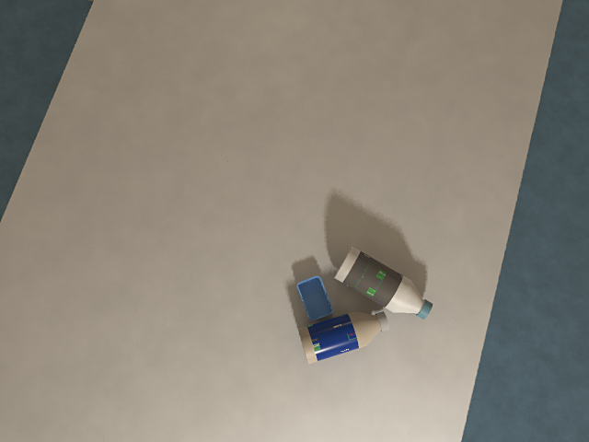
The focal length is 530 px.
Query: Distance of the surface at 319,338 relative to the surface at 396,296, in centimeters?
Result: roughly 13.7 cm
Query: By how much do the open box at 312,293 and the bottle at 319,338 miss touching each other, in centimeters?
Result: roughly 0.6 cm
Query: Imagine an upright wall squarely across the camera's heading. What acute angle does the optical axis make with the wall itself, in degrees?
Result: roughly 11 deg
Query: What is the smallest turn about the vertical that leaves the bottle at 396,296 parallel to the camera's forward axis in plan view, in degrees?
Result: roughly 61 deg
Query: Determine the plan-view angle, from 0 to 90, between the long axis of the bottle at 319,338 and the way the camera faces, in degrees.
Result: roughly 71 deg
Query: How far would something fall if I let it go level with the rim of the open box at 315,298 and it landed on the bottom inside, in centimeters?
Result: roughly 1.7 cm
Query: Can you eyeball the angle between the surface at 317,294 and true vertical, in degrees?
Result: roughly 90 deg
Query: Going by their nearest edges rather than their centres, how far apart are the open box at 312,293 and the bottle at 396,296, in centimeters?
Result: roughly 2.1 cm
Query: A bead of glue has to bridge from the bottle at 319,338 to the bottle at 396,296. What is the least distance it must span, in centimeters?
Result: roughly 0.7 cm
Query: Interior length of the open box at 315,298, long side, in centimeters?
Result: roughly 6.2 cm
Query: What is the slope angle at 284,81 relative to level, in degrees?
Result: roughly 0 deg
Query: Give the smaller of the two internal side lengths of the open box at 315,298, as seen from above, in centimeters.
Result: roughly 3.8 cm
